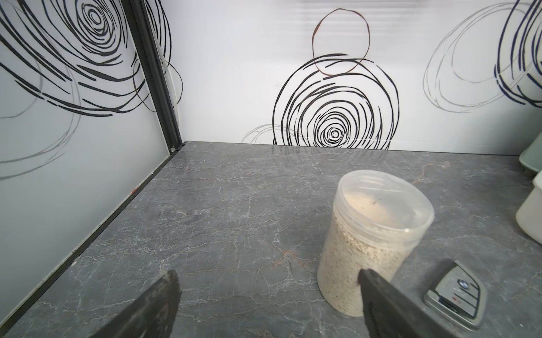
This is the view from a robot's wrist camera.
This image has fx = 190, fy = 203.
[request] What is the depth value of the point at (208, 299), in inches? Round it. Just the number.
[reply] 8
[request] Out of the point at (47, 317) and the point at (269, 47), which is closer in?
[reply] point at (47, 317)
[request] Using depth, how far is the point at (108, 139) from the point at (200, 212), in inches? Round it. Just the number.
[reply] 9
